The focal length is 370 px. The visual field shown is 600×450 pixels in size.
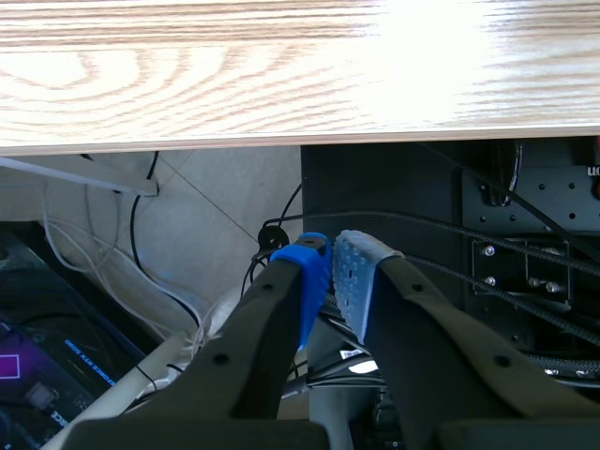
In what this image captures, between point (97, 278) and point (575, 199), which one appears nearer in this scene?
point (575, 199)

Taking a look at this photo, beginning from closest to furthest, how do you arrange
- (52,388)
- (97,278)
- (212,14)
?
(212,14), (52,388), (97,278)

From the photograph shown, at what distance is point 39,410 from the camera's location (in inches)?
23.94

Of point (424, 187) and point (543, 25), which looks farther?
point (424, 187)

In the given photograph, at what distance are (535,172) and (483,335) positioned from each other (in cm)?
35.6

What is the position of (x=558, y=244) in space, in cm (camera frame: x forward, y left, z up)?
(35.2, -24.6, -1.1)

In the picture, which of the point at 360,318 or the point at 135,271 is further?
the point at 135,271

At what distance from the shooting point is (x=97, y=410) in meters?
0.488

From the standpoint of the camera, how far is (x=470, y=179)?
0.363 meters

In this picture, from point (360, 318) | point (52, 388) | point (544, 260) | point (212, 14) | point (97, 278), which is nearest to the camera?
point (360, 318)

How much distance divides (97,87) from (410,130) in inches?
4.76

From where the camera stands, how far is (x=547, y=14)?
14.1cm

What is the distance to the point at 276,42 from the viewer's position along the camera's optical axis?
0.459 ft

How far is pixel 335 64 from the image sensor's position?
0.140 meters

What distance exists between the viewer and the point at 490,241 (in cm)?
35.0

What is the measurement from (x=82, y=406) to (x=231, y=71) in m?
0.691

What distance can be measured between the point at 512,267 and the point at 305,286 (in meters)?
0.325

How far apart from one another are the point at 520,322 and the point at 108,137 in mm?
390

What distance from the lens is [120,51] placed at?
0.456ft

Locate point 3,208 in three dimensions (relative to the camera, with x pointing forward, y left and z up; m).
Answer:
(0.846, 0.694, 0.057)

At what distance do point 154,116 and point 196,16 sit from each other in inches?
1.63

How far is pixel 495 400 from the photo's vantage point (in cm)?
5.7

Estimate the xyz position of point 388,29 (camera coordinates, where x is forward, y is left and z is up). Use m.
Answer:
(0.140, -0.033, 0.078)
